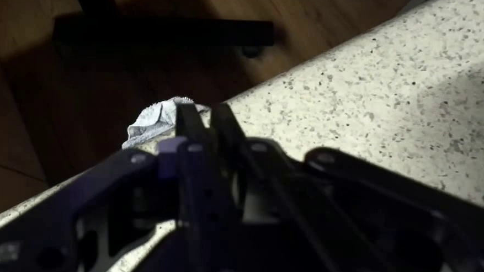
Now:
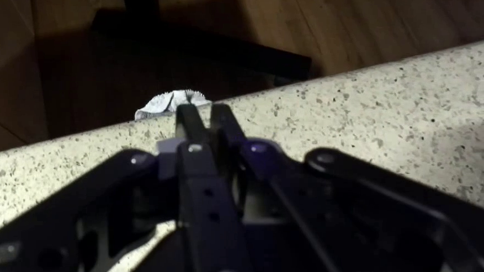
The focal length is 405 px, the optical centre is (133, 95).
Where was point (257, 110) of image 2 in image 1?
[251, 110]
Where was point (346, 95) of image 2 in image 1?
[330, 76]
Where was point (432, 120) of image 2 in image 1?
[413, 82]
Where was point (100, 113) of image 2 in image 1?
[82, 121]
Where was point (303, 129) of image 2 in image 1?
[298, 119]
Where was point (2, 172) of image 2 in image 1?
hidden
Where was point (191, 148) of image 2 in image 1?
on the gripper
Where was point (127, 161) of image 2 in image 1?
on the gripper
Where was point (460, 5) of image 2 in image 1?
out of view
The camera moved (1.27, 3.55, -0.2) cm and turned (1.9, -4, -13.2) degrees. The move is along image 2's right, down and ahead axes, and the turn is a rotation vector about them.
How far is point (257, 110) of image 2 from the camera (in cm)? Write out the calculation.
Match in image 1: (251, 110)
Lens distortion: small
With the camera's turn undone = (251, 110) rotated by (-1.9, 4, 13.2) degrees = (274, 154)
Shift in y = 154 − 110 = 44 px
Pixels from centre = 154 − 95 = 59 px
Depth = (focal length × move down − pixels from centre × move ahead) / shift = (405 × 3.55 − 59 × (-0.2)) / 44 = (1437.75 − (-11.8)) / 44 = 1449.55 / 44 = 32.9 cm
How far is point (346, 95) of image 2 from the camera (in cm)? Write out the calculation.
Match in image 1: (330, 76)
Lens distortion: small
With the camera's turn undone = (330, 76) rotated by (-1.9, 4, 13.2) degrees = (364, 139)
Shift in y = 139 − 95 = 44 px
Pixels from centre = 139 − 95 = 44 px
Depth = (focal length × move down − pixels from centre × move ahead) / shift = (405 × 3.55 − 44 × (-0.2)) / 44 = (1437.75 − (-8.8)) / 44 = 1446.55 / 44 = 32.9 cm
